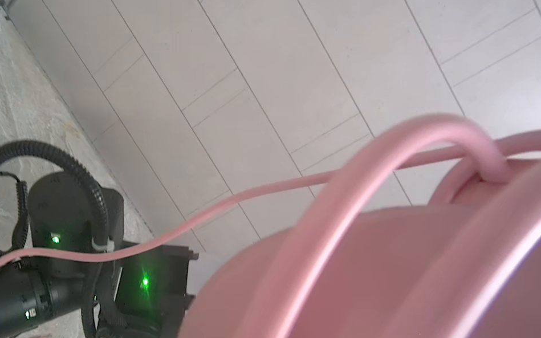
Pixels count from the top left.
Q1. Out of the surface at 47,133 and the surface at 118,57, which one is the farther away?
A1. The surface at 118,57.

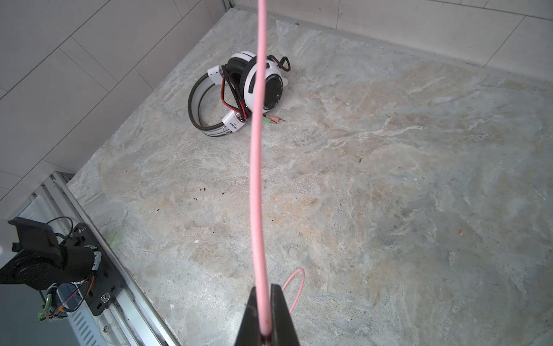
Q2. Out of the surface at 187,146 and the surface at 311,151, which one is the farther away?
A2. The surface at 187,146.

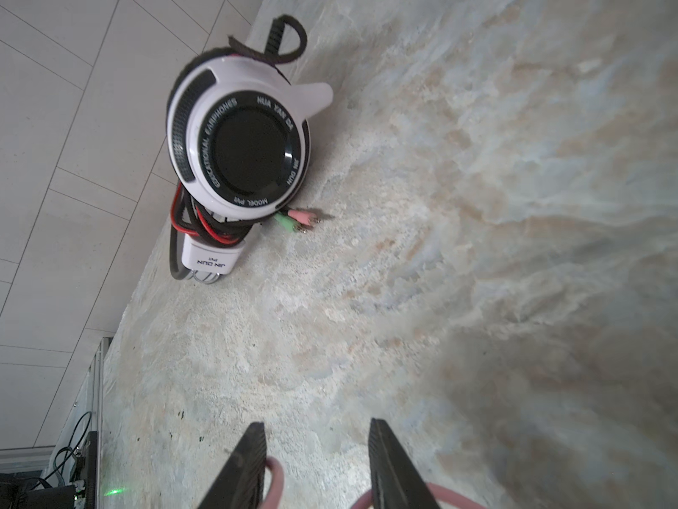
Q3. Out of the surface at 270,418 and the surface at 559,258, which one is the farther away?
A3. The surface at 270,418.

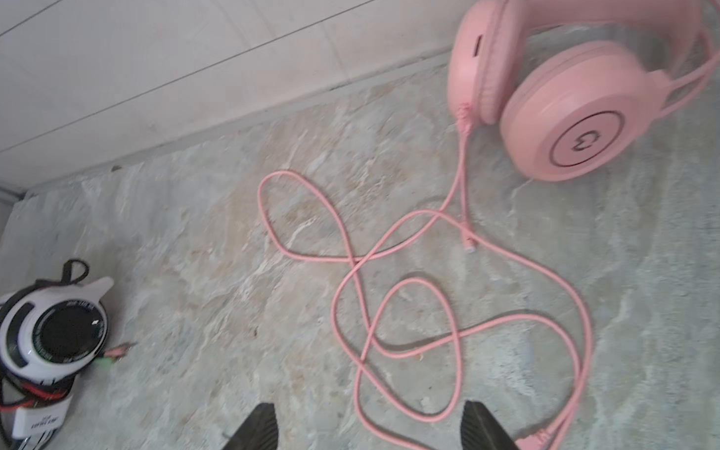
Q4. Out of the surface at 691,382 and the surface at 239,352, which one is the farther away?
A4. The surface at 239,352.

